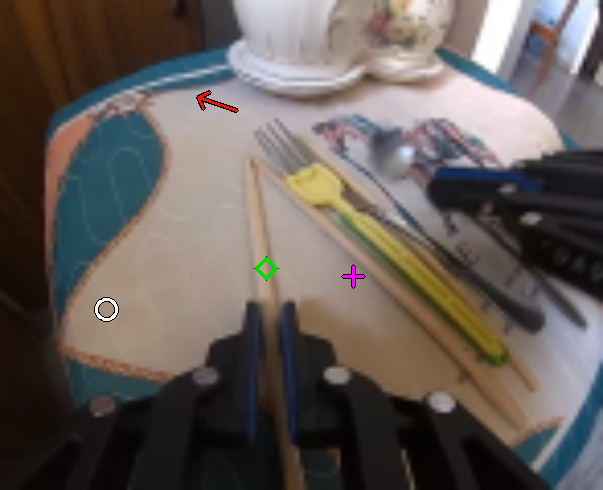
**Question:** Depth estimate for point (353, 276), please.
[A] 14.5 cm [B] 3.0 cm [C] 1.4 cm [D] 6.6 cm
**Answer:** A

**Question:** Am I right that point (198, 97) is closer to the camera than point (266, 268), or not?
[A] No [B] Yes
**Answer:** A

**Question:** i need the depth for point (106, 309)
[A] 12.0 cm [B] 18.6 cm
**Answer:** A

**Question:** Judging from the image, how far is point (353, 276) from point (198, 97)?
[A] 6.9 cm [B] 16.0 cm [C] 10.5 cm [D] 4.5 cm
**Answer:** B

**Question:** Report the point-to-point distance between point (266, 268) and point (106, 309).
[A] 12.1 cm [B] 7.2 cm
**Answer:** B

